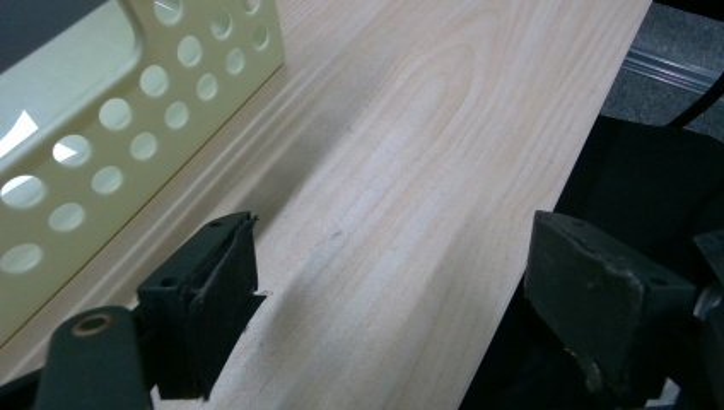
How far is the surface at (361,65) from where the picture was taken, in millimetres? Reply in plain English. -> Close to 165 mm.
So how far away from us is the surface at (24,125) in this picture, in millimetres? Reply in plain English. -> Roughly 154 mm.
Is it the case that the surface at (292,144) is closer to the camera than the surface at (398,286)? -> no
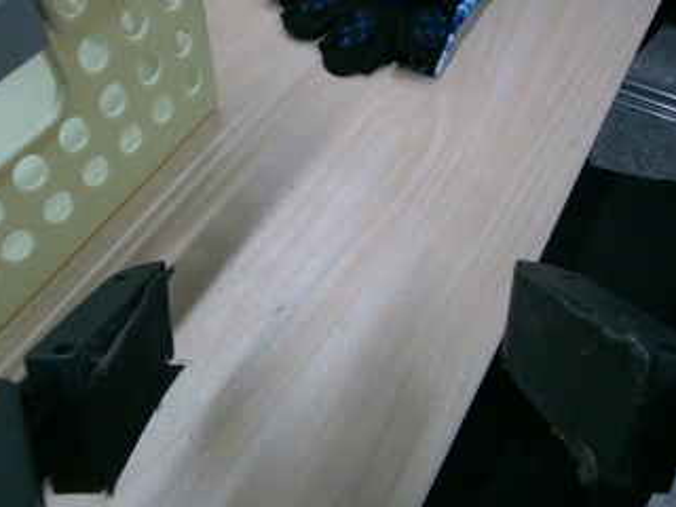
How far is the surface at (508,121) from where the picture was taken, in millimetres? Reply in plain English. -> Close to 177 mm.
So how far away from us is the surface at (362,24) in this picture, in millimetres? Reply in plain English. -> Roughly 189 mm.
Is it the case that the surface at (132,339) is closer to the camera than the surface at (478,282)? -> yes
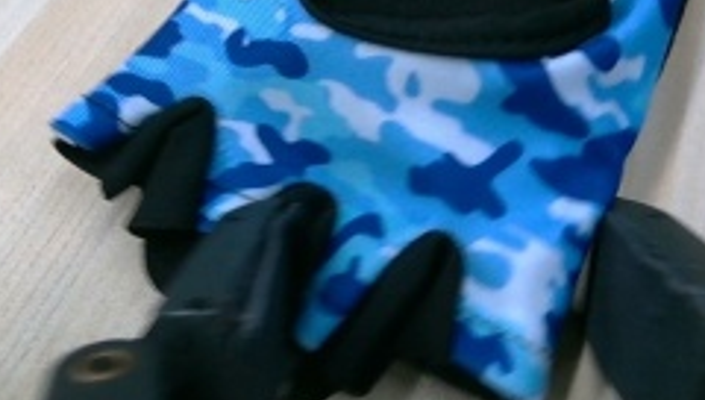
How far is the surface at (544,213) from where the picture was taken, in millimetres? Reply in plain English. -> Close to 86 mm.
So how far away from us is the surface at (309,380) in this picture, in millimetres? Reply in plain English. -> Roughly 103 mm.
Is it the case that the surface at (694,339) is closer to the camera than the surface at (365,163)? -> yes
